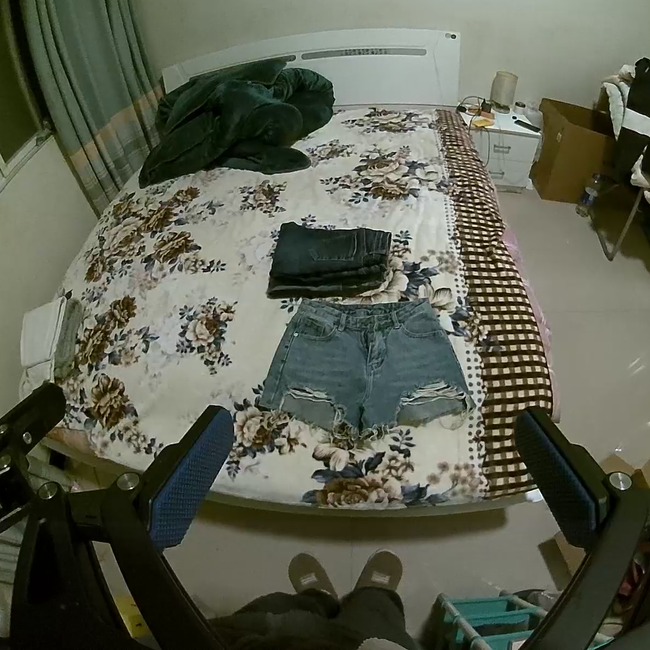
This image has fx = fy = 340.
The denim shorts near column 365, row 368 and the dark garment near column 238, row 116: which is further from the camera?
Farther: the dark garment
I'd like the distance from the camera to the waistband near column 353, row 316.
I'd estimate 88.5 cm.
